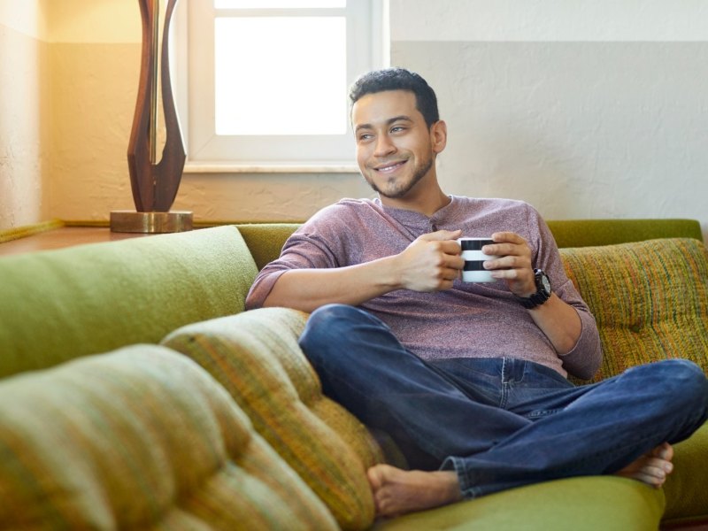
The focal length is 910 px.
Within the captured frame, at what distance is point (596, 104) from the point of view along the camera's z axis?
2830 millimetres

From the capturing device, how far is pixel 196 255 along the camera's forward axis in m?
1.67

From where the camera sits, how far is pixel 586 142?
284cm

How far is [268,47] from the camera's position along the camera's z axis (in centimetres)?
304

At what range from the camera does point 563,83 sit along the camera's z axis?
111 inches

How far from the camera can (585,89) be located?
111 inches

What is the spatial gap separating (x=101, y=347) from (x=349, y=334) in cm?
46

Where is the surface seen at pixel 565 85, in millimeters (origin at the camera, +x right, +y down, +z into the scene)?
(656, -560, 2818)

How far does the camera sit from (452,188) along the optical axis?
280 cm

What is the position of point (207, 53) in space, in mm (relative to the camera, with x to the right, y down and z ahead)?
(-486, -703, 3008)

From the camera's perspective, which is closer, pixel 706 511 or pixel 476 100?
pixel 706 511

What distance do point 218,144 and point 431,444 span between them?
1.80 metres

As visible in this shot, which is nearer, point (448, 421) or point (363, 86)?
point (448, 421)

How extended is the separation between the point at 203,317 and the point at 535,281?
700mm

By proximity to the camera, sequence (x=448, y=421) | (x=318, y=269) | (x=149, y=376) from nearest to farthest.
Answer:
(x=149, y=376)
(x=448, y=421)
(x=318, y=269)

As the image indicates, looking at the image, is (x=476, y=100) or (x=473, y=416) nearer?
(x=473, y=416)

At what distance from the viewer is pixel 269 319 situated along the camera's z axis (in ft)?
4.96

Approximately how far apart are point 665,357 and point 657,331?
0.27ft

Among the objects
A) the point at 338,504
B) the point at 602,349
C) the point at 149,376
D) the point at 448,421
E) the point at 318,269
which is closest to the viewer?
the point at 149,376

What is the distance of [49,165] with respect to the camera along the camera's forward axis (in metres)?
2.81

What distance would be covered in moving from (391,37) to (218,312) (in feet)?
4.60

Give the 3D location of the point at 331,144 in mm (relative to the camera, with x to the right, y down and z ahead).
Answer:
(-76, -408, 3059)

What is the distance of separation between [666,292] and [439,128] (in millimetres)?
742
